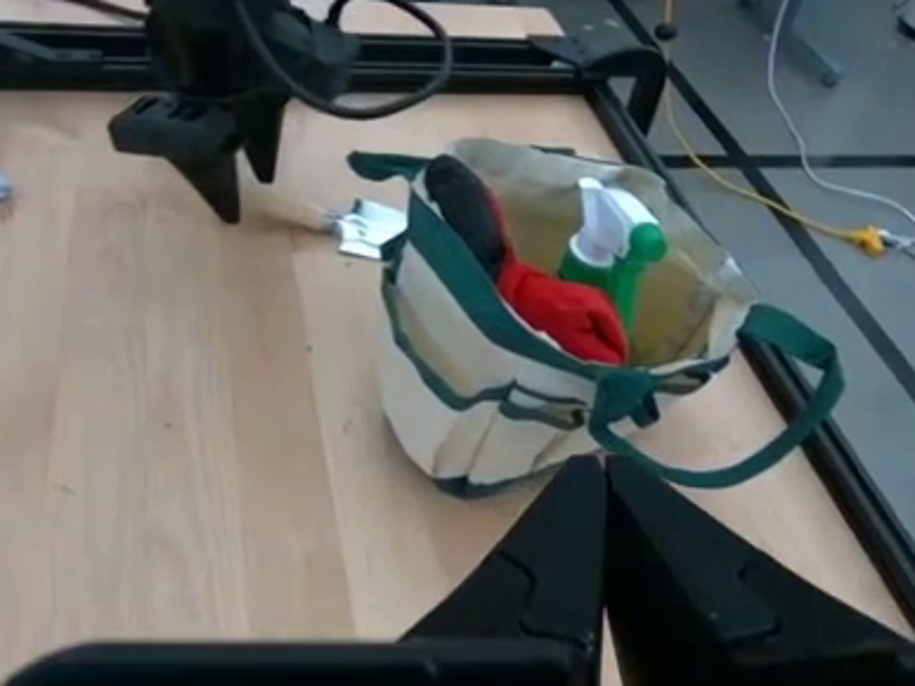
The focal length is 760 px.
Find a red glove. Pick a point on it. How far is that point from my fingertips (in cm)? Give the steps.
Where the fingertips would meet: pixel (596, 482), depth ≈ 10.9 cm
Red glove: pixel (568, 311), depth ≈ 34.0 cm
Ahead = object depth − fingertip depth = 34.0 − 10.9 = 23.1 cm
Right of the fingertips ≈ 1.0 cm
Down from the fingertips ≈ -3.7 cm
Distance = √(ahead² + right² + down²) = √(23.1² + 1.0² + (-3.7)²) = 23.4 cm
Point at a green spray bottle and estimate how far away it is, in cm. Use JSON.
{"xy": [620, 244], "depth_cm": 37.1}
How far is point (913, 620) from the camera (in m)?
0.43
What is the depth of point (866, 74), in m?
3.03
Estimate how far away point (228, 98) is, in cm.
45.0
